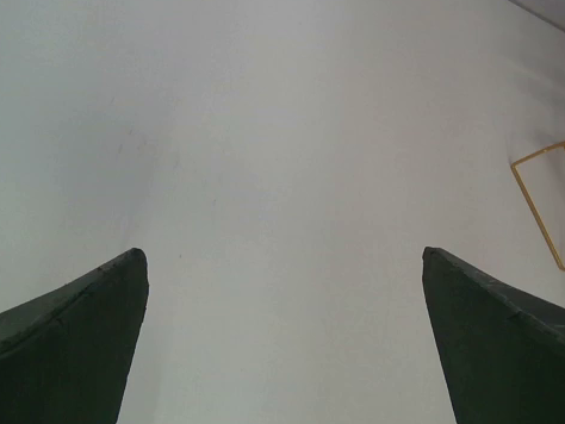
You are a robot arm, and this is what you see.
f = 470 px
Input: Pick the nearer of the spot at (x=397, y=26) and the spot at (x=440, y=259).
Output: The spot at (x=440, y=259)
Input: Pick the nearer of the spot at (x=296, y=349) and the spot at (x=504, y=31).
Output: The spot at (x=296, y=349)
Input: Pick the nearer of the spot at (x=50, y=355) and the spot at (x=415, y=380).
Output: The spot at (x=50, y=355)
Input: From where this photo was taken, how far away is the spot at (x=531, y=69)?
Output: 0.681 meters
